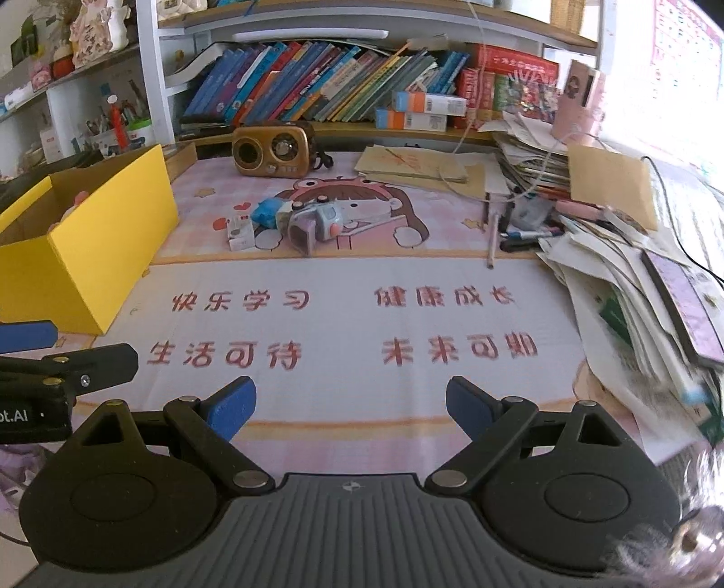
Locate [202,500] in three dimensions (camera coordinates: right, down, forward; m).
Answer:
(-0.026, 0.035, 0.048)

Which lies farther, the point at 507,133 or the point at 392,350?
the point at 507,133

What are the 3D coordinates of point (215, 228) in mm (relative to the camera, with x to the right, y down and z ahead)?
(-173, -93, 403)

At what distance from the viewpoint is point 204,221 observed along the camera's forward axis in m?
0.418

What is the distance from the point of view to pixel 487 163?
0.553 meters

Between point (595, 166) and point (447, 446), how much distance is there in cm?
48.4

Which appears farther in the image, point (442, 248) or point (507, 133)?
point (507, 133)

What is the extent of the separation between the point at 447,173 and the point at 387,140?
0.192 metres

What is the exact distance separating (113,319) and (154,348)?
76 mm

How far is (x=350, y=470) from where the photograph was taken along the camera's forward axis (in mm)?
192

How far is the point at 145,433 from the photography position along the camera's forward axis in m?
0.075

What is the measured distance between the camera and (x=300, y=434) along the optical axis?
0.210 meters

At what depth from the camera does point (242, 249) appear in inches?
14.42

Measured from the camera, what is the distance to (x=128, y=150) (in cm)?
62.8

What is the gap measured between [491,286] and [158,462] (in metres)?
0.325

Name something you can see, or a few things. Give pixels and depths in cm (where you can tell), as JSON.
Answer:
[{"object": "clear sharpener-like toy", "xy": [312, 226]}, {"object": "pencil", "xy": [492, 240], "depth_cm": 37.4}, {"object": "gold retro radio", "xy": [274, 149], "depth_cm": 48.0}, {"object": "yellow cardboard box", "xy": [97, 253], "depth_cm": 25.2}]

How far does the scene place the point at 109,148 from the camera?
0.697 m

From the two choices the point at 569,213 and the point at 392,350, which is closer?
the point at 392,350
